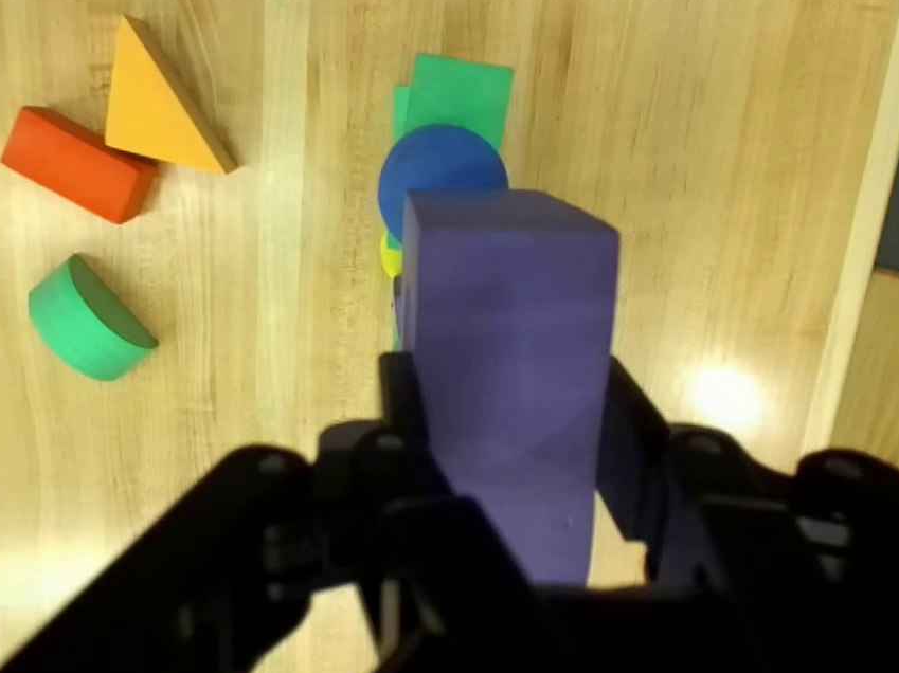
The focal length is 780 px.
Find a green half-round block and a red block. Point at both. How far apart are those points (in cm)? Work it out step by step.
Green half-round block: at (89, 327), depth ≈ 47.3 cm
Red block: at (55, 152), depth ≈ 44.6 cm
Offset across the image ≈ 10.1 cm
Depth offset = 47.3 − 44.6 = 2.7 cm
Straight-line distance = √(offset across the image² + depth offset²) = √(10.1² + 2.7²) = 10.5 cm
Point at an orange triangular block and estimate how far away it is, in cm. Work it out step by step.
Pixel: (159, 129)
Edge pixels: (105, 139), (184, 89)
Span in pixels = √((184 − 105)² + (139 − 89)²) = 93 px
Actual span ≈ 5.4 cm
Distance from the camera = focal length × actual span / span in pixels = 780 × 5.4 / 93 = 45.3 cm
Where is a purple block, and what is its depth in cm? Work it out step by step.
Pixel: (513, 258)
Edge pixels: (419, 379), (604, 391)
Span in pixels = √((604 − 419)² + (391 − 379)²) = 185 px
Actual span ≈ 3.7 cm
Distance from the camera = focal length × actual span / span in pixels = 780 × 3.7 / 185 = 15.6 cm
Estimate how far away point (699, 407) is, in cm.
53.4
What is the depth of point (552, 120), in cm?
48.2
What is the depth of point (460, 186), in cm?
22.3
